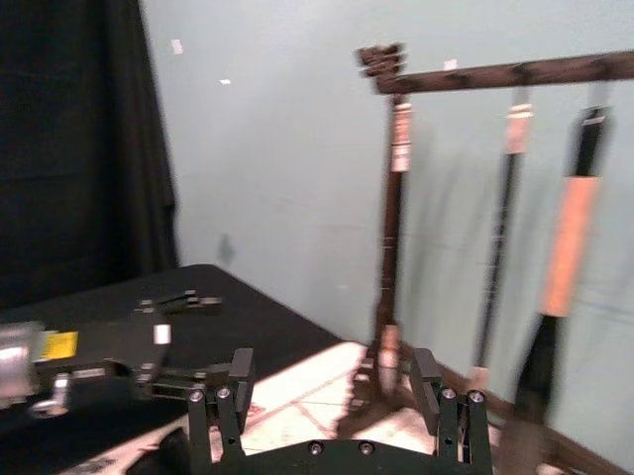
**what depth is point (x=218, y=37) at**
Approximately 78.5 centimeters.

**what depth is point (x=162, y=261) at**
Approximately 95.8 centimeters.

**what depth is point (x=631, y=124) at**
Approximately 29.1 centimeters.

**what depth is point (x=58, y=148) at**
Approximately 76.7 centimeters.

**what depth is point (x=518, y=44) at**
Approximately 34.6 centimeters.

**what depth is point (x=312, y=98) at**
Approximately 58.3 centimeters.

